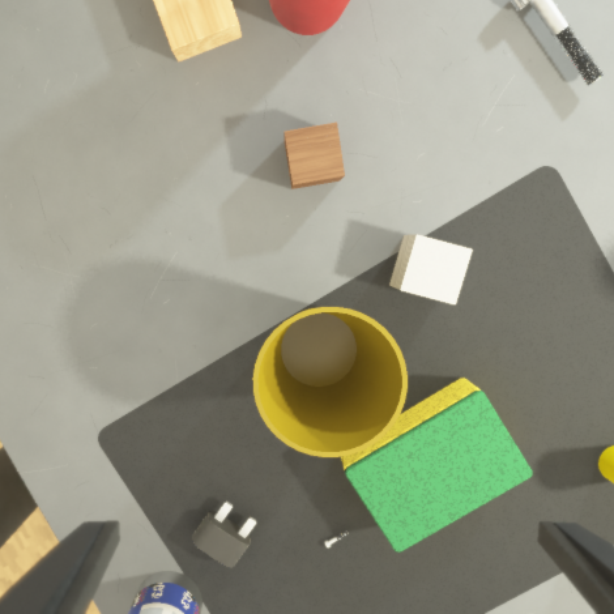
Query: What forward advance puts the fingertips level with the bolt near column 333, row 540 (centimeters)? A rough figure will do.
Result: 30
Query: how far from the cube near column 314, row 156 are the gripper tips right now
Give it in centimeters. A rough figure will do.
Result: 30
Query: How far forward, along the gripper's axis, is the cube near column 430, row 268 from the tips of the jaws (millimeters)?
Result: 276
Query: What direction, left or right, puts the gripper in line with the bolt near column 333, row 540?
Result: right
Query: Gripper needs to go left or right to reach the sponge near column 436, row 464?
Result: right
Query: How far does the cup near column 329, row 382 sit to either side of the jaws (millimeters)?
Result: 33 right
